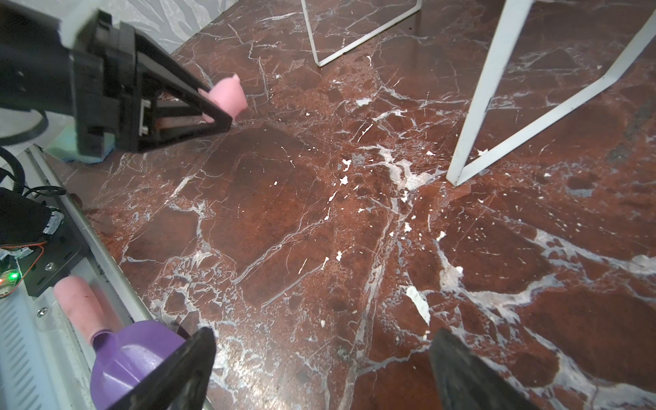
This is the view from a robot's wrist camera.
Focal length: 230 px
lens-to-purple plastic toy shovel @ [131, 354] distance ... 19.0 cm
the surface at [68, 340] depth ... 23.5 cm
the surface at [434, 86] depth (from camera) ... 29.6 cm
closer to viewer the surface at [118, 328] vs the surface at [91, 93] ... The surface at [91, 93]
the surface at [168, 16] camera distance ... 59.3 cm
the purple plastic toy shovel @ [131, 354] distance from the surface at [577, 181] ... 40.1 cm
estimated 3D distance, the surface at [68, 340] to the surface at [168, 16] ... 69.8 cm
